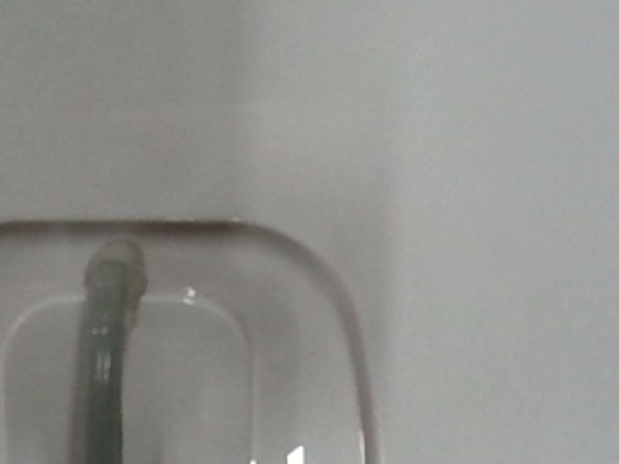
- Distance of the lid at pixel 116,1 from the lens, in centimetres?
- The depth is 15.3 centimetres.
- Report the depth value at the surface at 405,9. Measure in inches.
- Looks like 6.3 inches.
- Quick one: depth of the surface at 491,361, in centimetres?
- Depth: 16.8 centimetres.
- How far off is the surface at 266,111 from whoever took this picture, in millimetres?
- Maybe 158 millimetres.
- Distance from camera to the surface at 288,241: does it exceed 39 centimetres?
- no
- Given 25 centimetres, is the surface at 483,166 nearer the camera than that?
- yes
